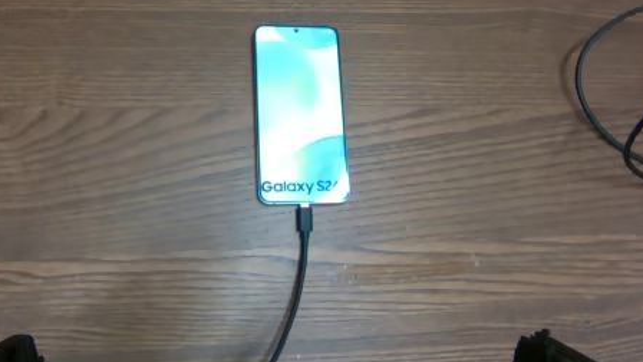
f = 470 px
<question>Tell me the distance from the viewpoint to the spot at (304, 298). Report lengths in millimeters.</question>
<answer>Around 371 millimeters.</answer>
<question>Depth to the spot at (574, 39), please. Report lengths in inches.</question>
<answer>I'd say 19.3 inches.</answer>
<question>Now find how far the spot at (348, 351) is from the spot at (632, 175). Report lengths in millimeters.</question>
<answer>Around 317 millimeters.</answer>
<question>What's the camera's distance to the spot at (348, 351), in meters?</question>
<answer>0.369 meters.</answer>
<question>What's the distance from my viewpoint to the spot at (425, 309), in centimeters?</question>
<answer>Around 39.2 centimeters.</answer>
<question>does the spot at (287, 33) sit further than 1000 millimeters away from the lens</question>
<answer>no</answer>
